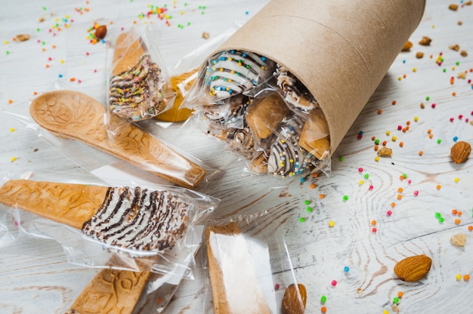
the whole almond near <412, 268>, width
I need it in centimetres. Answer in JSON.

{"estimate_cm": 1.4}

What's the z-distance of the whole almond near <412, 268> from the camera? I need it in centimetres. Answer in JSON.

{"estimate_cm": 37.7}

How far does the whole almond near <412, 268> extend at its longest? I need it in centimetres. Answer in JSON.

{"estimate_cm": 2.2}

